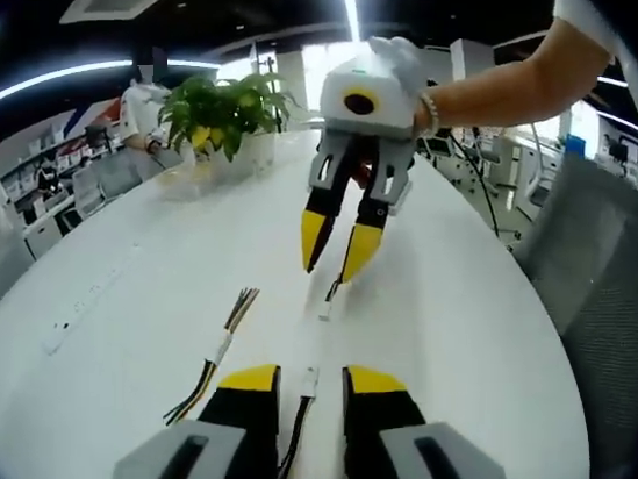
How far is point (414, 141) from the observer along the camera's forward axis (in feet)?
0.64

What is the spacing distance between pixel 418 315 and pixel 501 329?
0.08 metres

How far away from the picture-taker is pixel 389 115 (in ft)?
0.54

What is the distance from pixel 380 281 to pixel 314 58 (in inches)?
223.75

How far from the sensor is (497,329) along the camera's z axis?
0.17 metres

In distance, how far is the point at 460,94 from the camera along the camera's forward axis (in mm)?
209

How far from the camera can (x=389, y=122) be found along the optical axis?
0.555 feet

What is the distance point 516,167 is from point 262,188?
3.77 meters

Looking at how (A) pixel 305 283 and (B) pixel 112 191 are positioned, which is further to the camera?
(B) pixel 112 191

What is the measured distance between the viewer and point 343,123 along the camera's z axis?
193mm

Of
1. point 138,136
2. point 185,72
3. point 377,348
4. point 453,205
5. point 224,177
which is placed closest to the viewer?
point 377,348

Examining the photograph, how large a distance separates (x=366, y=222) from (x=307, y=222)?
0.05 meters

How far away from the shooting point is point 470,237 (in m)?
0.30

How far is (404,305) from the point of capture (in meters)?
0.21

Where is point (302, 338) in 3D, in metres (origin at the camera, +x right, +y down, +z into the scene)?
(-0.013, 0.080, 0.188)

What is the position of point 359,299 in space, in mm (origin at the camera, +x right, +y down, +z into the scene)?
(38, 56, 223)

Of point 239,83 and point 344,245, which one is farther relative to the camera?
point 239,83

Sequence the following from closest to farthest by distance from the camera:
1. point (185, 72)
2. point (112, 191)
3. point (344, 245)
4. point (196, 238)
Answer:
point (344, 245)
point (196, 238)
point (112, 191)
point (185, 72)

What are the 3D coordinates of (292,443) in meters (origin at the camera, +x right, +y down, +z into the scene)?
(-0.016, 0.125, 0.112)

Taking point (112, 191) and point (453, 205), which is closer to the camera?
point (453, 205)

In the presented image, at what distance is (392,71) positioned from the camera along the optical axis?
14.1 cm

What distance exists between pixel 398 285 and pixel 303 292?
9.4 cm

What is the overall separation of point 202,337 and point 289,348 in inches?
3.24
